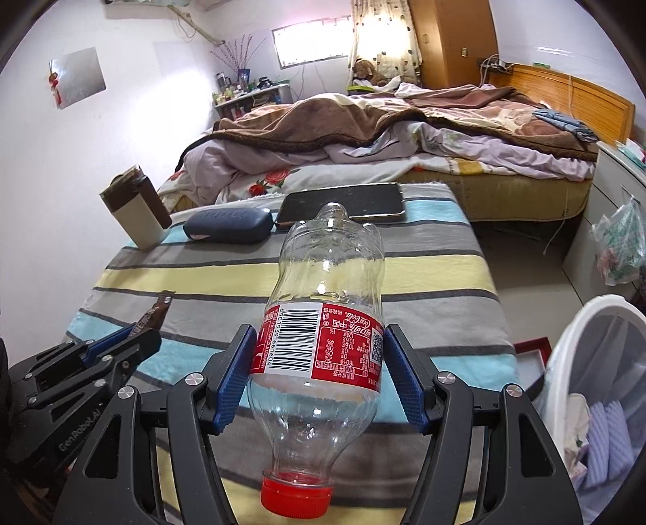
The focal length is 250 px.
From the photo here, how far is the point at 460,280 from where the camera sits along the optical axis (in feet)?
0.611

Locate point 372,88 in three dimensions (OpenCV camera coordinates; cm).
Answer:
(52.8, -166.6, 182.6)

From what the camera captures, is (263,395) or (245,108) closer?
(263,395)

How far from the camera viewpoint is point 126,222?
31.2 cm

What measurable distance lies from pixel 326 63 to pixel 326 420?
2.919m

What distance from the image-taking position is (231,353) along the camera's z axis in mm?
92

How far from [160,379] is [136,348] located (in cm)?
7.9

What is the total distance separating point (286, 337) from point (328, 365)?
0.066 ft

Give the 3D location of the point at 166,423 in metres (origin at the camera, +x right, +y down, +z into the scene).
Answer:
(-0.052, 0.054, 0.062)

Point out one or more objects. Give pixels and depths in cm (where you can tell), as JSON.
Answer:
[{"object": "white bin", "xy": [586, 387]}, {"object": "empty clear cola bottle", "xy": [323, 307]}, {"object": "bed", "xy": [384, 133], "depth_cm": 64.6}]

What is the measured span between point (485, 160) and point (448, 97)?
96.6 cm

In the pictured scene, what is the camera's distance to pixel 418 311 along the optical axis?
177 mm

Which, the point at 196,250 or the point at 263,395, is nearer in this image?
the point at 263,395

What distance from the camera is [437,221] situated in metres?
0.251

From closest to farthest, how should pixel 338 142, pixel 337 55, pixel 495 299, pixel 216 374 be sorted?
pixel 216 374
pixel 495 299
pixel 338 142
pixel 337 55

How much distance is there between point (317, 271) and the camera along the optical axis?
0.366 ft

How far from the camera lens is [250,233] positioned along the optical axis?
11.12 inches

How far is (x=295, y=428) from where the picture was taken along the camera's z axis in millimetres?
78
